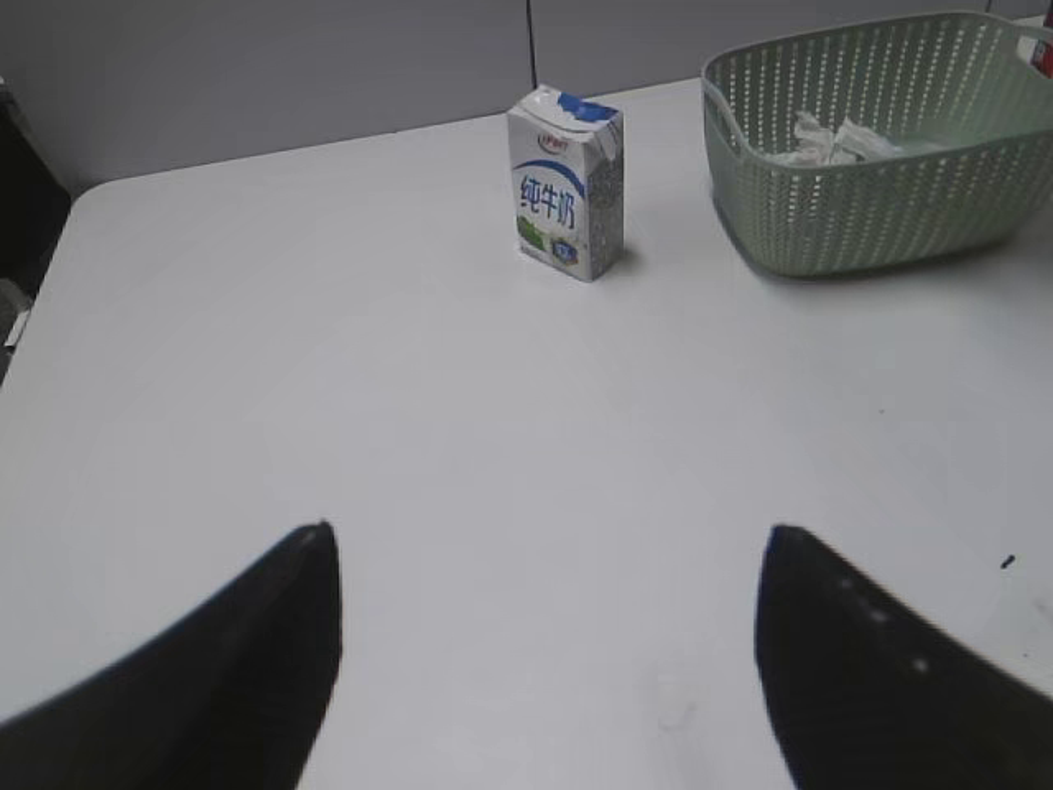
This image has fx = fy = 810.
The milk carton has a width of 7 cm.
The true length of the milk carton, not its pixel size, is 11 cm.
In this image, the depth of the milk carton is roughly 46 cm.
